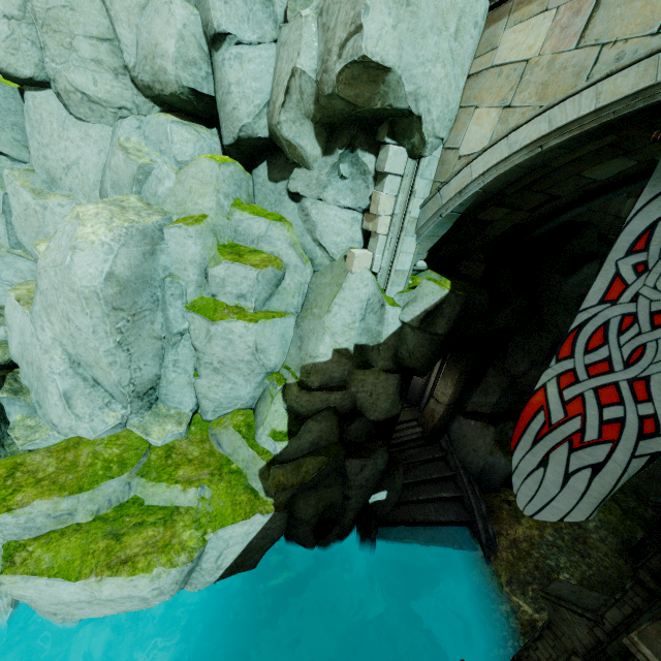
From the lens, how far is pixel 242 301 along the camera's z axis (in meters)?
8.05

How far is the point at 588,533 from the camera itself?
10852mm

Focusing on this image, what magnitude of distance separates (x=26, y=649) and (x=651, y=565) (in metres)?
12.5

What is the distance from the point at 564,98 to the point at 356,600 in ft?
39.0

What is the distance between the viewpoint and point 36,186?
30.1ft

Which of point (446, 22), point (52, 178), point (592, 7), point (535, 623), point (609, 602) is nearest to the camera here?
point (592, 7)

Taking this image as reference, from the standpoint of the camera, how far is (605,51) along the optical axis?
4.31 metres

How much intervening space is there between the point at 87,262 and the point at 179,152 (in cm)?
375

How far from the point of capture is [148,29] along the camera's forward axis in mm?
7191

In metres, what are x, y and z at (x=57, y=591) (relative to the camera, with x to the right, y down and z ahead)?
(-5.09, 4.86, 6.16)

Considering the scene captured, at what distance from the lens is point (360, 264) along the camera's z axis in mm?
7516

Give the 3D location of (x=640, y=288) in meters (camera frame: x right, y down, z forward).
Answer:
(3.73, -0.50, 3.97)

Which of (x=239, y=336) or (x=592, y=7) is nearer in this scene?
(x=592, y=7)

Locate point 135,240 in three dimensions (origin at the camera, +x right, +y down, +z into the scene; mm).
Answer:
(-4121, -1913, 6996)

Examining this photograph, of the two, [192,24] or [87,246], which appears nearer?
[87,246]

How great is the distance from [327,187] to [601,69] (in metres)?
4.78

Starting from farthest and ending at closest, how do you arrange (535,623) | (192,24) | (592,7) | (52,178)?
(52,178) → (535,623) → (192,24) → (592,7)

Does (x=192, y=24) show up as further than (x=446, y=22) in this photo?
Yes

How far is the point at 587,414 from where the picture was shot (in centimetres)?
450

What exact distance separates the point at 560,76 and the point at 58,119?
1134cm

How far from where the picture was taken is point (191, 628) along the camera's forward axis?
26.3 ft

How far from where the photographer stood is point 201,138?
329 inches

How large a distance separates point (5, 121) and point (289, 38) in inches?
361
